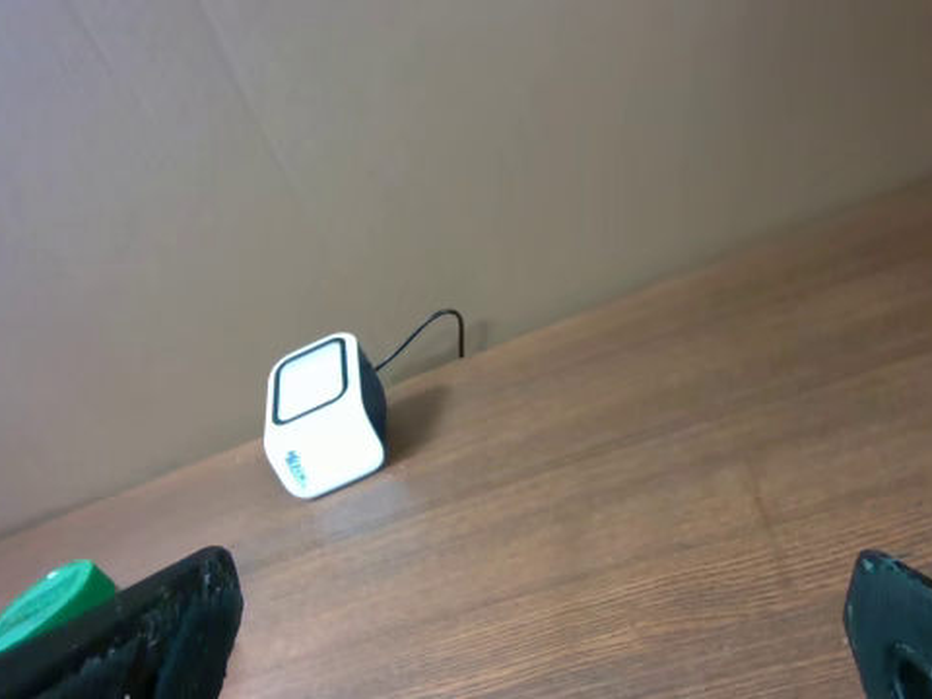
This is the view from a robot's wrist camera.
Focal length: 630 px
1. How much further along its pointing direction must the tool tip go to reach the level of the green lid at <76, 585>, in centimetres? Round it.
21 centimetres
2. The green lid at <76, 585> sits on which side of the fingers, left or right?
Left
